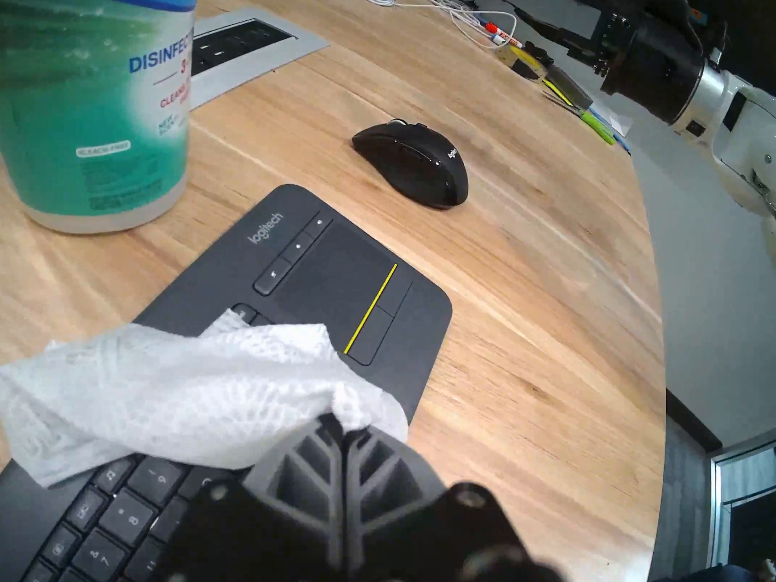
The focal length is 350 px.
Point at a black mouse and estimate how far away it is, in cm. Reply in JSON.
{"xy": [413, 157], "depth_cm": 26.6}
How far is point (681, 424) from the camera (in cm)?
150.8
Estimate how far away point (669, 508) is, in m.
1.24
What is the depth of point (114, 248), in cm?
18.3
